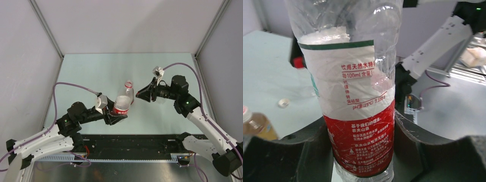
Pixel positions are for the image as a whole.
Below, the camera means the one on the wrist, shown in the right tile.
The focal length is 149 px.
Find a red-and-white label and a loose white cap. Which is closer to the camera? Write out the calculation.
Red-and-white label: pixel (357, 125), depth: about 8.2 cm
Loose white cap: pixel (283, 102), depth: about 49.7 cm
Depths: 8.2 < 49.7
Answer: red-and-white label
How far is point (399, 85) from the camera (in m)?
0.480
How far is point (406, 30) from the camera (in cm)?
70.4
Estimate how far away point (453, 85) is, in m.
0.706
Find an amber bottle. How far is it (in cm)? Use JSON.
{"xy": [255, 128], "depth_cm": 28.0}
